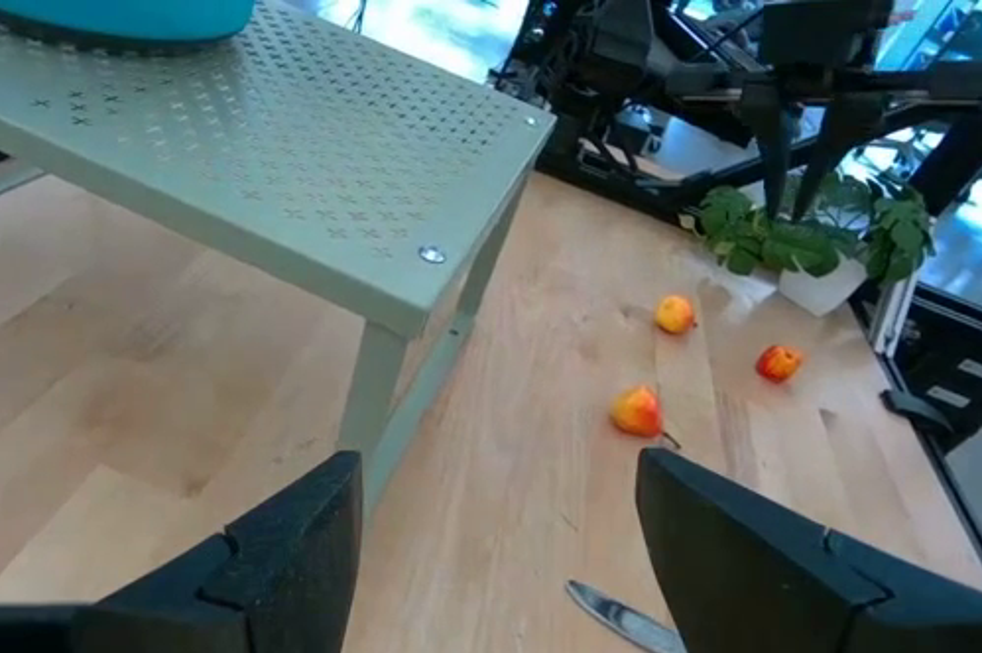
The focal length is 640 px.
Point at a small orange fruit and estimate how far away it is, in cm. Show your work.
Pixel: (636, 406)
Edges: (611, 412), (660, 412)
Span in pixels = 660 − 611 = 49 px
True span ≈ 3.1 cm
Distance = focal length × true span ÷ span in pixels = 640 × 3.1 ÷ 49 = 40.5 cm
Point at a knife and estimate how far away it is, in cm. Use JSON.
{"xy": [650, 636], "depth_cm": 30.3}
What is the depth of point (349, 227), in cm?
20.8
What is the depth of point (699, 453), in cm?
41.8
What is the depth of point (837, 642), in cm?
5.9
